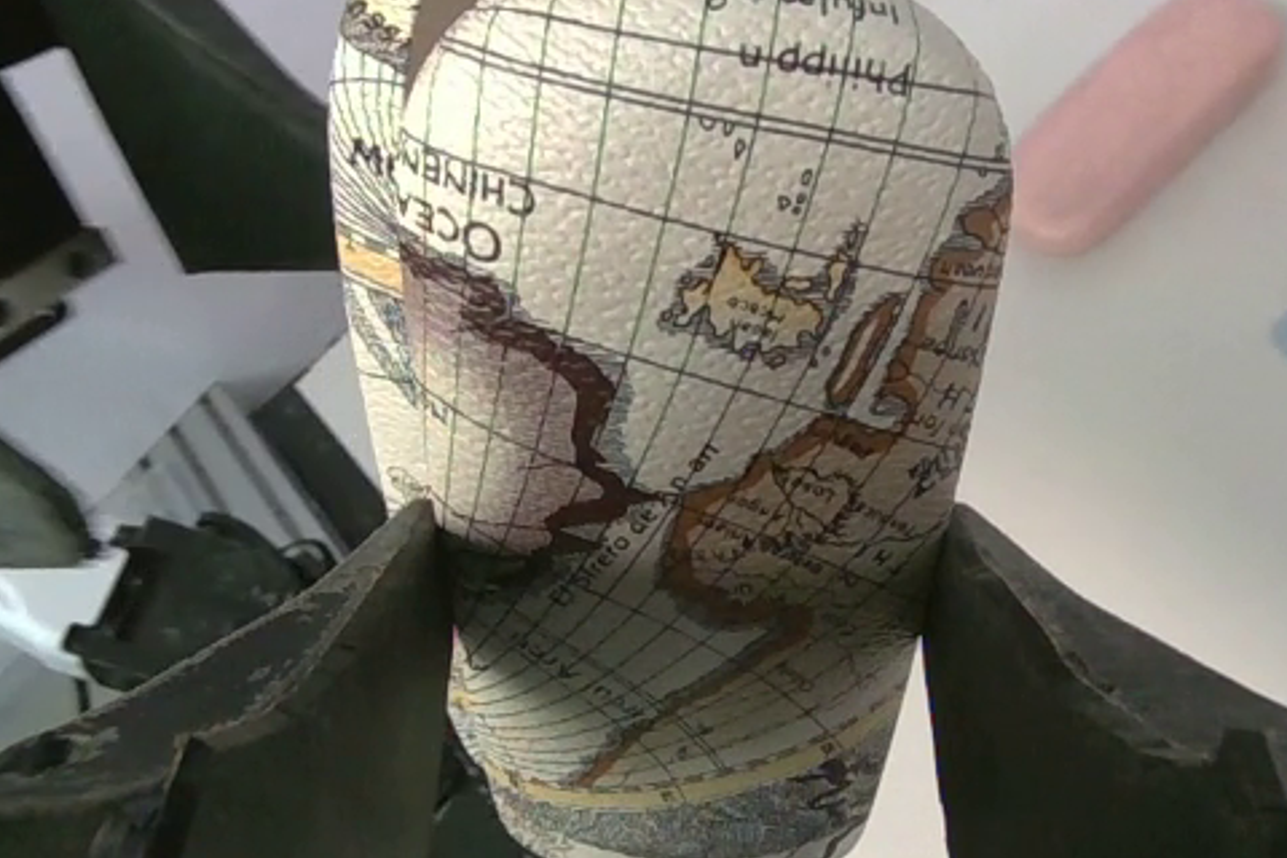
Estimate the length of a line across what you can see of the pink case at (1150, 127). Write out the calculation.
Actual size ≈ 6.3 cm
Endpoints: (1094, 68), (1186, 165)
Apparent size = √((1186 - 1094)² + (165 - 68)²) = 134 px
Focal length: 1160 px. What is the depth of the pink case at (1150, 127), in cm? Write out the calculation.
Depth = focal length · actual size / apparent size = 1160 · 6.3 / 134 = 54.5 cm
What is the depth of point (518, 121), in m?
0.101
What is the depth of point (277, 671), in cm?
9.0
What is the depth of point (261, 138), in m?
0.216
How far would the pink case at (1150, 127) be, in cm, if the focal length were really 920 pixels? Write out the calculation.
Depth = focal length · actual size / apparent size = 920 · 6.3 / 134 = 43.3 cm
